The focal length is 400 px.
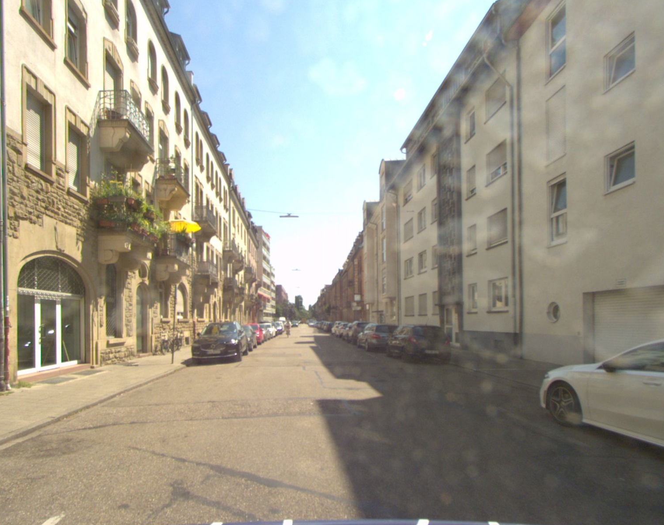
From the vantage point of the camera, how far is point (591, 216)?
42.0 feet

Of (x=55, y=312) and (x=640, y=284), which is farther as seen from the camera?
(x=55, y=312)

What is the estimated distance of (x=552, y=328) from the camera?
14116 millimetres

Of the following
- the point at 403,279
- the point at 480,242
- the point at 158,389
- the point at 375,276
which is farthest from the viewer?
the point at 375,276

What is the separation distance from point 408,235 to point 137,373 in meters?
23.5

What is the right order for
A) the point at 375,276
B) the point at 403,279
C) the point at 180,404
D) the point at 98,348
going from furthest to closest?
1. the point at 375,276
2. the point at 403,279
3. the point at 98,348
4. the point at 180,404

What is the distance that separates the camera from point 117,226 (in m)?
12.5

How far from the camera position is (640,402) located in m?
4.80

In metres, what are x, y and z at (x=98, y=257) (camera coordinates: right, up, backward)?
(-7.66, 0.18, -12.44)

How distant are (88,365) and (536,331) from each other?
15253mm

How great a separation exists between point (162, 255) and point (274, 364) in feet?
30.9

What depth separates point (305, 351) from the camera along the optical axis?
2088 cm

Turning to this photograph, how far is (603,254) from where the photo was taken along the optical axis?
479 inches

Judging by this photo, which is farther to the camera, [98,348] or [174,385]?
[98,348]

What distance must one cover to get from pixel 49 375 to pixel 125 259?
565cm

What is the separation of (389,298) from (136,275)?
24673 millimetres

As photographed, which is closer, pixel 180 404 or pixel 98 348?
pixel 180 404

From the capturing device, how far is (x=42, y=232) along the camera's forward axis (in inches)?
381

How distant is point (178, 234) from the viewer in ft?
60.3

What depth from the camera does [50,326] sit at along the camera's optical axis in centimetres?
1088

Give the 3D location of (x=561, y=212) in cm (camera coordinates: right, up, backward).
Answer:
(734, 152, -1438)

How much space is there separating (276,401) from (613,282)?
32.0ft

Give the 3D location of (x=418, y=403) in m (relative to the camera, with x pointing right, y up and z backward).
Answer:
(1.67, -2.82, -7.91)
